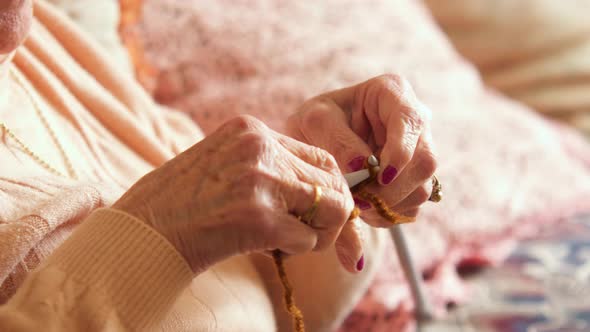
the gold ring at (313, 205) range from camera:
475 millimetres
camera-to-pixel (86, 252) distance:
476 millimetres
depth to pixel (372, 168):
523 millimetres
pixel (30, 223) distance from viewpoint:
505 millimetres
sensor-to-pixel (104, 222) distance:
483 millimetres
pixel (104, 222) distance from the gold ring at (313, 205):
99 millimetres
